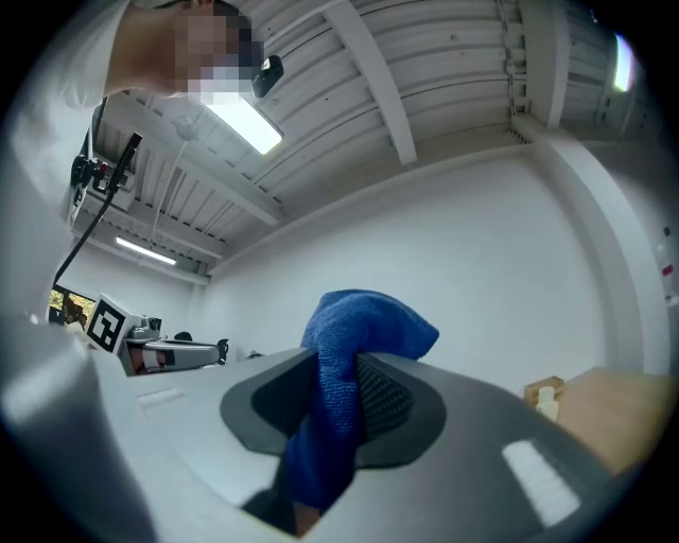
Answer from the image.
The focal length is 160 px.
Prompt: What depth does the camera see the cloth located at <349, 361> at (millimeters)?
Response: roughly 94 millimeters

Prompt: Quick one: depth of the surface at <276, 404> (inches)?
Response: roughly 2.3 inches

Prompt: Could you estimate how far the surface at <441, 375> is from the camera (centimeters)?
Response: roughly 5.7 centimeters

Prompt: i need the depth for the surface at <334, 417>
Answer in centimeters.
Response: roughly 7.7 centimeters

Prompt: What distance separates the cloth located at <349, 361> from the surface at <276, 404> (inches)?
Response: roughly 2.0 inches

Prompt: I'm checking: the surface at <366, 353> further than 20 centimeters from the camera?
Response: no

